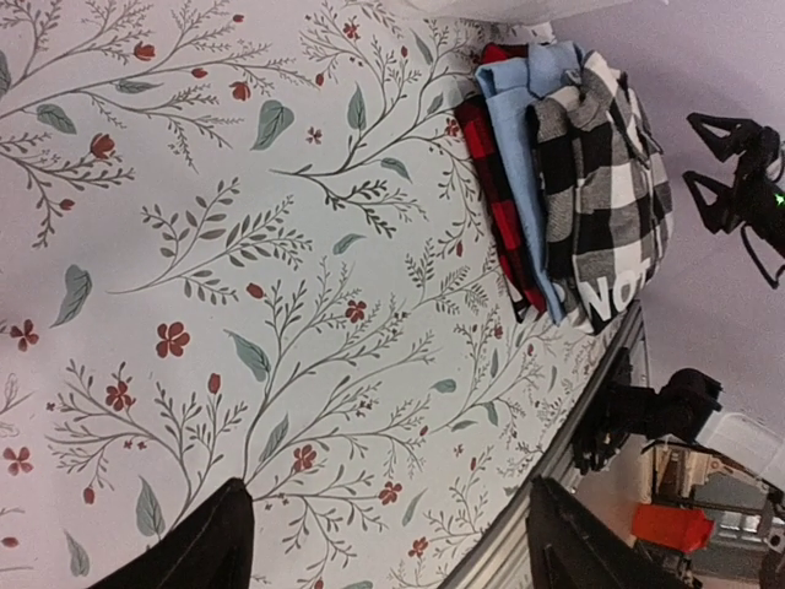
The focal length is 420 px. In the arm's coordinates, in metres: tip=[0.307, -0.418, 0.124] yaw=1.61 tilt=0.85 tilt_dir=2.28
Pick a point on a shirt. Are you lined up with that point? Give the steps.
Shirt: pixel (516, 82)
Where the gripper would land if lowered straight down: (221, 405)
Gap right in the picture ≈ 0.201 m
Gap up in the picture ≈ 0.220 m
Picture right, in the arm's axes = (cos(yaw), sin(yaw)) = (cos(1.61), sin(1.61)) = (-0.039, 0.999)
Picture up, in the arm's axes = (-sin(yaw), cos(yaw)) = (-0.999, -0.039)
Move = gap right × picture right + gap up × picture up = 0.201 × (-0.039, 0.999) + 0.220 × (-0.999, -0.039) = (-0.228, 0.192) m
New position = tip + move = (0.307, -0.418) + (-0.228, 0.192) = (0.079, -0.226) m
Distance to move = √((-0.228)² + 0.192²) = 0.298 m
Lined up (within 0.02 m)? 0.298 ≥ 0.02, so no
